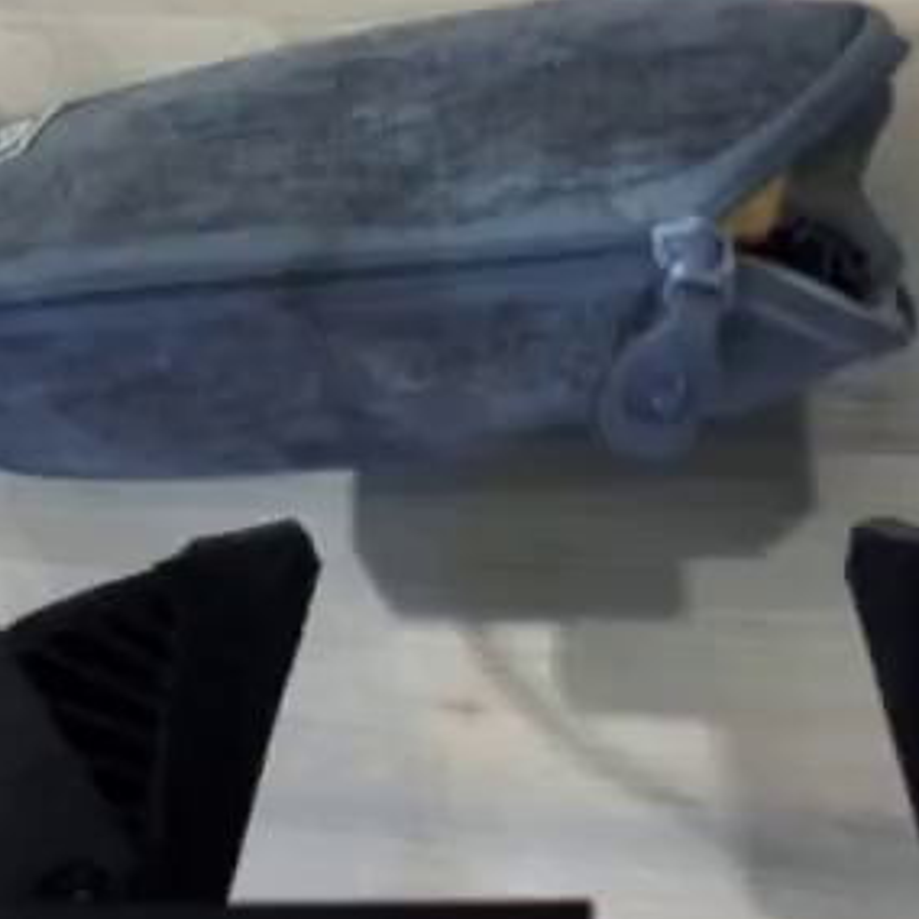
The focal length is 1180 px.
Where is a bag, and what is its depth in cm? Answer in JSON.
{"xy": [419, 241], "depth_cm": 19.7}
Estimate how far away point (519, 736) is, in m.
0.306
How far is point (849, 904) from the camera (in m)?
0.305
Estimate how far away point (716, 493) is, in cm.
28.6
